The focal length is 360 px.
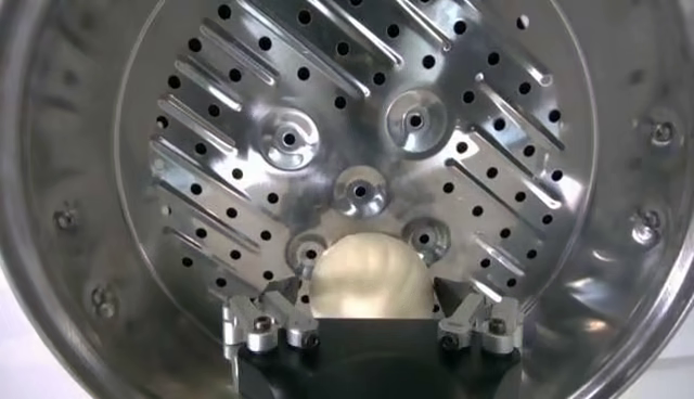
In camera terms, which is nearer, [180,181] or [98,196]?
[98,196]

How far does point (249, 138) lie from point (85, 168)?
84 mm

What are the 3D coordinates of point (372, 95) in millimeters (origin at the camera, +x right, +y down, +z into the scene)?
(12, -59, 198)

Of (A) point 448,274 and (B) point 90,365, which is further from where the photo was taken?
(A) point 448,274

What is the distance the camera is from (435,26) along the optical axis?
0.188 m

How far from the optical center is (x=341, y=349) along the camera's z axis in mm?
145

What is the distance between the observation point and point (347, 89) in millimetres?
197

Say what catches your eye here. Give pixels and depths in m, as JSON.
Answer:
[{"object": "perforated tray", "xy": [358, 141], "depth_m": 0.207}]

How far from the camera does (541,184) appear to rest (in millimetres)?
214

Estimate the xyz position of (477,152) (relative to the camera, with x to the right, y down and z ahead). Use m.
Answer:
(0.074, -0.030, 0.209)

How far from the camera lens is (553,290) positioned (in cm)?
22.4

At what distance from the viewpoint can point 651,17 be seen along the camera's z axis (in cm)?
14.0

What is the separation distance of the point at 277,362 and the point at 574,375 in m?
0.151

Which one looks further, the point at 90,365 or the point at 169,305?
the point at 169,305

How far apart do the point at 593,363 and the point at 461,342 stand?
3.30 inches

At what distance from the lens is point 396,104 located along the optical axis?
20.0 cm

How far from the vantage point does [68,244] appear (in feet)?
0.564

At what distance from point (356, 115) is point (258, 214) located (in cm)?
8.4
